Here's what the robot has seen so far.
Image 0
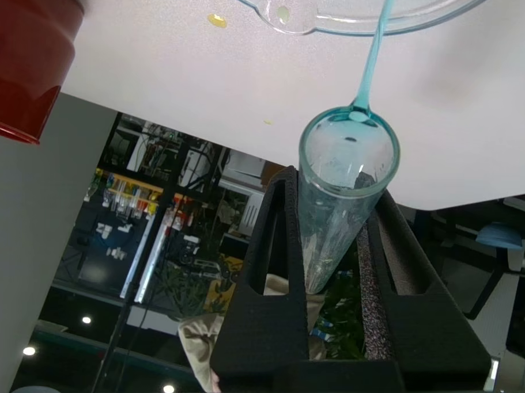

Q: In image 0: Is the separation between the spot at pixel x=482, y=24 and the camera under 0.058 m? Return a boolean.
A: False
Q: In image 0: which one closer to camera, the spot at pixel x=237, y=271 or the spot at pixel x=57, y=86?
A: The spot at pixel x=57, y=86.
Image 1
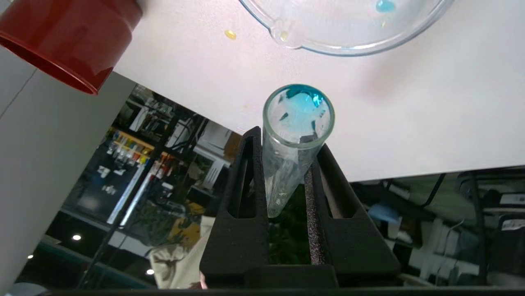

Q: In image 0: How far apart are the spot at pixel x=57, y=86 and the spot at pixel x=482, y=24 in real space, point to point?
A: 0.23 m.
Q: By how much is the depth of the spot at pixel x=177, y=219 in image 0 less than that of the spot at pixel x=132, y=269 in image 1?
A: 1.33 m.
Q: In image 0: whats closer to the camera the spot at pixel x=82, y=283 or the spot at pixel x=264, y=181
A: The spot at pixel x=264, y=181.
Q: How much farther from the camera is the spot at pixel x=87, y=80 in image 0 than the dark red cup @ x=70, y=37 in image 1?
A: 0.21 m.
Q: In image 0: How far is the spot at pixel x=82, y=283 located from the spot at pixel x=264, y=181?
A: 2.81 m.
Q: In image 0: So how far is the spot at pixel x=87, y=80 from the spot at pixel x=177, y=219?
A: 1.83 m.
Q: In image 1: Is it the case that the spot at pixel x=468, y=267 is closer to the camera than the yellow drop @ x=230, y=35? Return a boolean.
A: False
